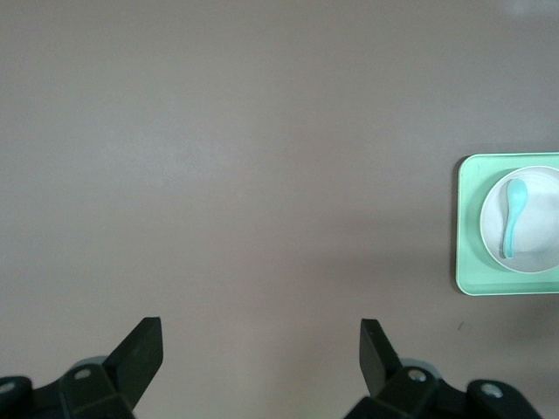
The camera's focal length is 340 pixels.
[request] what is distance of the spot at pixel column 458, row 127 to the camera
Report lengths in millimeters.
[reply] Its depth is about 620 mm.
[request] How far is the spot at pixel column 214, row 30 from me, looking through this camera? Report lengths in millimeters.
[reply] The depth is 600 mm.
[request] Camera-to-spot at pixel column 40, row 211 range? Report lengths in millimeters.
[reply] Somewhere near 627 mm.
